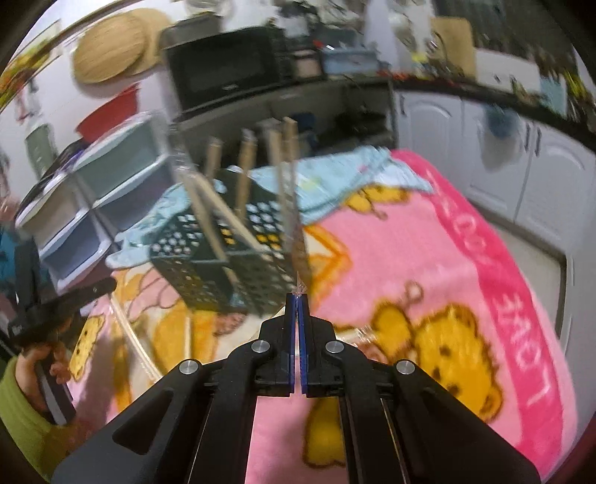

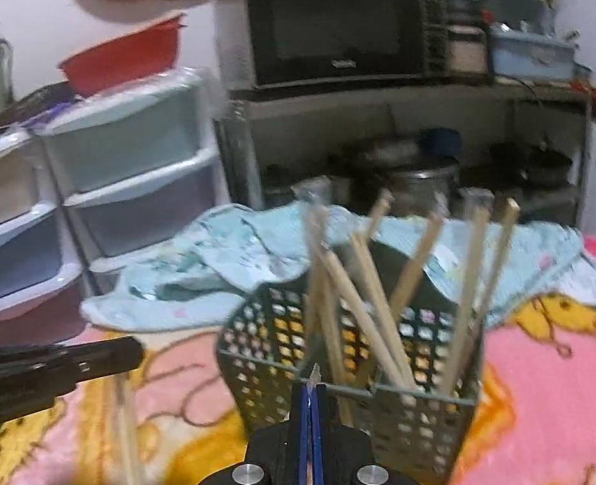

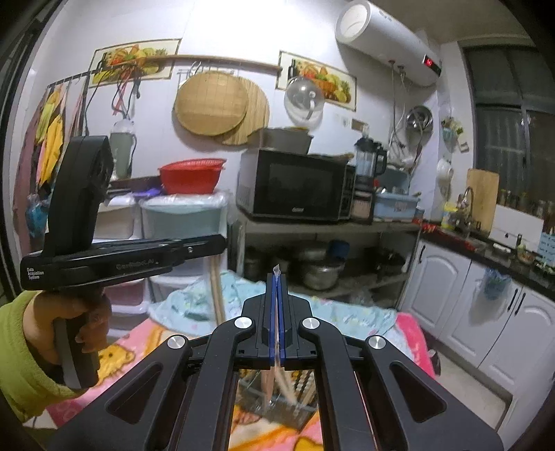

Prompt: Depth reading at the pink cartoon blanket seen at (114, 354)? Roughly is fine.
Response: 332mm from the camera.

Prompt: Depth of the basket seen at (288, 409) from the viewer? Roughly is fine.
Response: I'd estimate 241mm.

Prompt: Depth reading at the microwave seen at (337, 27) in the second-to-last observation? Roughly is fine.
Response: I'd estimate 705mm.

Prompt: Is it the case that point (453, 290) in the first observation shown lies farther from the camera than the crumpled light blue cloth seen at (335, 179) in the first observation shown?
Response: No.

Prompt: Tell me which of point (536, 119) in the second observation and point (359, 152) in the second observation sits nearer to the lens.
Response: Going with point (359, 152) in the second observation.

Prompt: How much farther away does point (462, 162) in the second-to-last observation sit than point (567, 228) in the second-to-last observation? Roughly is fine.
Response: Point (462, 162) in the second-to-last observation sits 777mm further back.

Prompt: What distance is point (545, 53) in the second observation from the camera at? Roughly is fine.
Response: I'd estimate 937mm.

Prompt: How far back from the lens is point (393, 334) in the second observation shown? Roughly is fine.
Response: 238mm.

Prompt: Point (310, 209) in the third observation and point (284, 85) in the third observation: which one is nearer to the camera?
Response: I'd say point (310, 209) in the third observation.

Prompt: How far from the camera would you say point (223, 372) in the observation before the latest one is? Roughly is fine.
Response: 267mm from the camera.

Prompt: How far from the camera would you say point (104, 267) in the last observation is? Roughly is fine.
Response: Roughly 93mm from the viewpoint.

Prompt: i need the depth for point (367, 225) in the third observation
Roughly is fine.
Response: It's 1002mm away.

